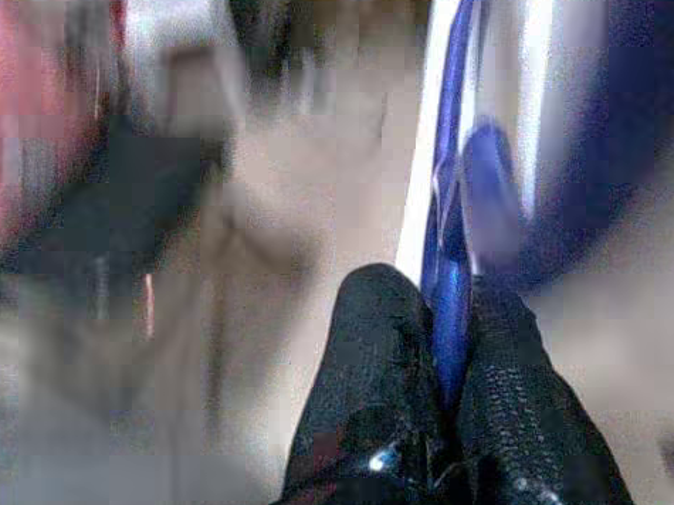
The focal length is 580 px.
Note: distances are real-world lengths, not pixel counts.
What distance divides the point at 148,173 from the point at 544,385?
90.4 centimetres

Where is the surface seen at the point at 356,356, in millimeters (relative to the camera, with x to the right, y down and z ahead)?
(3, 12, 67)

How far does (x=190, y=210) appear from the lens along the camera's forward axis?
3.004 feet

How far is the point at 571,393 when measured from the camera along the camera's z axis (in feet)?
0.21

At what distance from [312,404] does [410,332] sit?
15 millimetres

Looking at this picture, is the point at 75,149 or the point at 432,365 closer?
the point at 432,365

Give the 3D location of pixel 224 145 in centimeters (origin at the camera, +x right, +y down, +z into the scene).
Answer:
(-18.1, -17.6, 95.0)

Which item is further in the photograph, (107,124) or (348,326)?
(107,124)

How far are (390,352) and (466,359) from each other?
0.01 m

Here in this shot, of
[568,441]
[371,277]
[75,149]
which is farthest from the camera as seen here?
[75,149]

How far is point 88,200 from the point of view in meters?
0.89

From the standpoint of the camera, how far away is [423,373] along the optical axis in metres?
0.07

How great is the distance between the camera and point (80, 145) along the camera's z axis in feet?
2.94

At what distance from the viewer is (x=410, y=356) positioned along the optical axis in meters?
0.07

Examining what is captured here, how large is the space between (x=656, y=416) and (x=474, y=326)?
38.36 inches

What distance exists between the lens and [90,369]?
3.062 ft

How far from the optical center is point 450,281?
0.250ft

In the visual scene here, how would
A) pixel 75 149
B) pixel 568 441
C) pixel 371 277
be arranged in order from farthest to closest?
pixel 75 149 > pixel 371 277 > pixel 568 441

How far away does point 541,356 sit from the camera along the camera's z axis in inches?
2.65

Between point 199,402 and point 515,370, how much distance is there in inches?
40.46

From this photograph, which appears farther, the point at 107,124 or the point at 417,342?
the point at 107,124

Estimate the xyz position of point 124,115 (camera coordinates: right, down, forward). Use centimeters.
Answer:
(-33.8, -21.9, 93.3)
